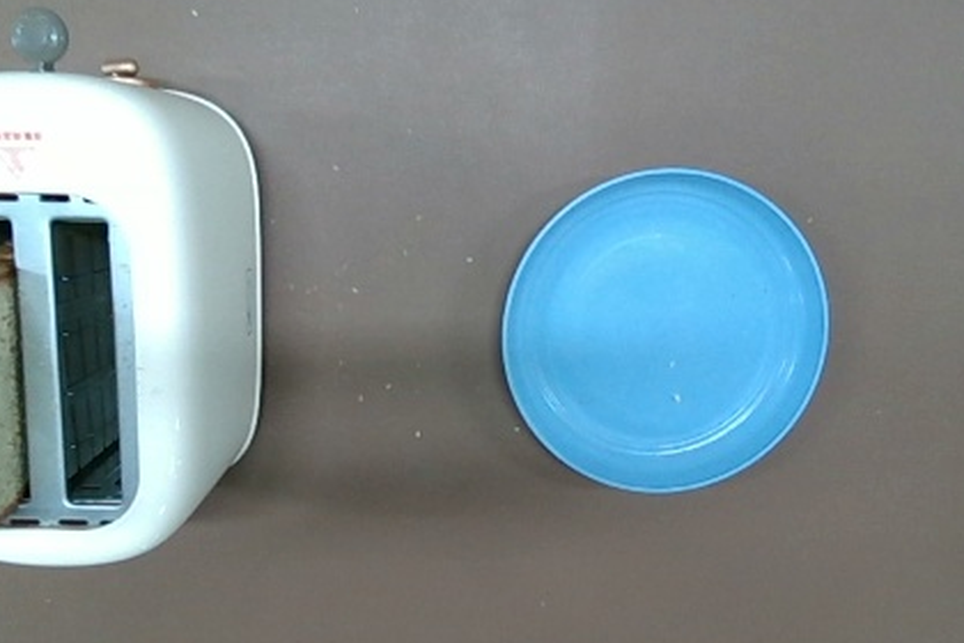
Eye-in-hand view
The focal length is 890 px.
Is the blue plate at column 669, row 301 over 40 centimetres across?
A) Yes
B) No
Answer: B
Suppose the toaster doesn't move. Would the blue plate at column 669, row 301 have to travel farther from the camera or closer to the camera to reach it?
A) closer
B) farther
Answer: A
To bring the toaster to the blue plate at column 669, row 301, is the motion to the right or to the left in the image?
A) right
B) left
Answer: A
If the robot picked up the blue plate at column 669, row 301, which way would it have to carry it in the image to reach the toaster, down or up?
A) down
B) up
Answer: B
